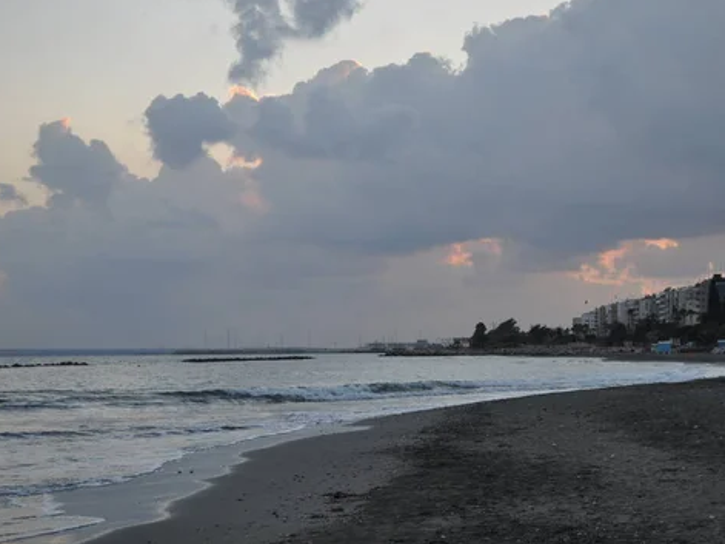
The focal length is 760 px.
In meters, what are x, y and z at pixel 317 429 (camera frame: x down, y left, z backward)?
(4.87, 1.38, -23.47)

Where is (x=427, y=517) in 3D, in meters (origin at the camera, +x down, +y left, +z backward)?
(2.98, -0.79, -9.16)

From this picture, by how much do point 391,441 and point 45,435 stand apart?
1089 centimetres

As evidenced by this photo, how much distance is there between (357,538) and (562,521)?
228 centimetres

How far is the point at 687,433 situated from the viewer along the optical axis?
15845 mm

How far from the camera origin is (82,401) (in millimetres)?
39640

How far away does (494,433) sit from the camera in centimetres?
1892

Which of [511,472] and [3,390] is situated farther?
[3,390]

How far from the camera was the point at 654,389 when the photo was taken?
36.3 m

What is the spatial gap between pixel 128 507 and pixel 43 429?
15093 mm

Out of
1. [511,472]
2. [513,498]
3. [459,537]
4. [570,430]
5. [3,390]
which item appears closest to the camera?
[459,537]

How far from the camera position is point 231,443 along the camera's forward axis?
807 inches

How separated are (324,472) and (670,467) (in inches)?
242

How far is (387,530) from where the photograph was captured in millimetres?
8554

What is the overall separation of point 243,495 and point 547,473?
15.9ft

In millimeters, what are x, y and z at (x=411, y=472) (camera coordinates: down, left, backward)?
(3504, -864, -13178)

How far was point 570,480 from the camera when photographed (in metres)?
11.1

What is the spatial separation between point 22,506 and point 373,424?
1362cm

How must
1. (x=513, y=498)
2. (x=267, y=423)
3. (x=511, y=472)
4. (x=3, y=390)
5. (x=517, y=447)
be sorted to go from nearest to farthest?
(x=513, y=498) < (x=511, y=472) < (x=517, y=447) < (x=267, y=423) < (x=3, y=390)

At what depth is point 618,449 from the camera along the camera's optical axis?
1427 cm

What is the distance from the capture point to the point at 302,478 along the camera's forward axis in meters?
13.6

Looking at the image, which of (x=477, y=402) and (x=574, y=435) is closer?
(x=574, y=435)
